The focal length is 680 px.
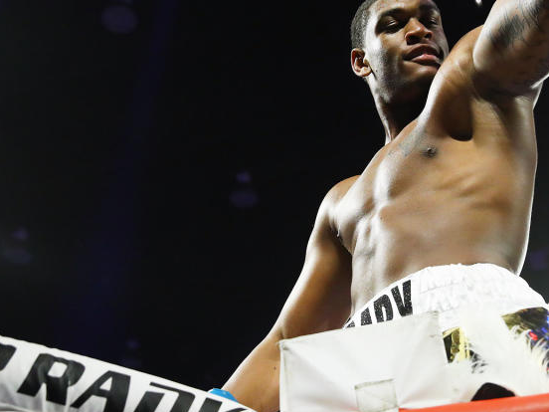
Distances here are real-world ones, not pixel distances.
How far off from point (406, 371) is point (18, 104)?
5.66 metres

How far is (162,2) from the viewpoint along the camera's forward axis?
5.48 metres

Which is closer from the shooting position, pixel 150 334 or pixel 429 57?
pixel 429 57

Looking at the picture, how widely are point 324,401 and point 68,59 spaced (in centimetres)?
532

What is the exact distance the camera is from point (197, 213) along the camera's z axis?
6584 mm

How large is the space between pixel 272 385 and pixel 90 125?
4968mm

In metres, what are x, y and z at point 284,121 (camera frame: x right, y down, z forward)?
(0.10, -0.75, 6.03)

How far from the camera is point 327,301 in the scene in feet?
5.95

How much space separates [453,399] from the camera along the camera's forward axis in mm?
917

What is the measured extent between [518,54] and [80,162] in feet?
18.0

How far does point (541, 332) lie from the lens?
107cm

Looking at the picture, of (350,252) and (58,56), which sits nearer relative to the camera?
(350,252)

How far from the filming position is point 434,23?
2.06 meters

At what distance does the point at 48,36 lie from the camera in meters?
5.57

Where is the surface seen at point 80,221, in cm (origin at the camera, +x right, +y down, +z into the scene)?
(-179, 14, 655)

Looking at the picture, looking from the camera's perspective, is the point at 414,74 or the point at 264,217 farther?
the point at 264,217

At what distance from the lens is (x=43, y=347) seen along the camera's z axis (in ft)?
2.84

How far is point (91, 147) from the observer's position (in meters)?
6.29

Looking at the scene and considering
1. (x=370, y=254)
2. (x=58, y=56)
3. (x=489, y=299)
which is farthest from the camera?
(x=58, y=56)

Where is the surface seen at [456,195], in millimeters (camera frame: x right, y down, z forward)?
(393, -22, 1437)

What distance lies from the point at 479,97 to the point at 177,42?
4435 mm

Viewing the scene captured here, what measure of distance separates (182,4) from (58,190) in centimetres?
211

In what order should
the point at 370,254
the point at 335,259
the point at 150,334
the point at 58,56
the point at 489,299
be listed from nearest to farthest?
the point at 489,299 → the point at 370,254 → the point at 335,259 → the point at 58,56 → the point at 150,334
